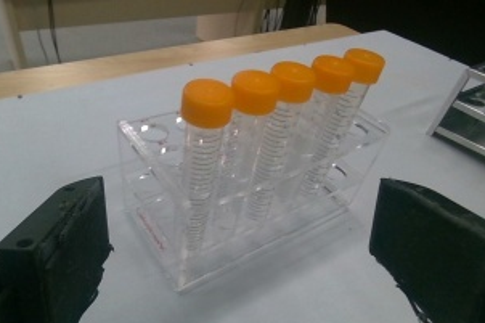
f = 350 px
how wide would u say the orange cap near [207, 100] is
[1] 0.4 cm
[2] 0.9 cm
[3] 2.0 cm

[3] 2.0 cm

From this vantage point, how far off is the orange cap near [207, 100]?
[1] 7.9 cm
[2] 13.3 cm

[2] 13.3 cm

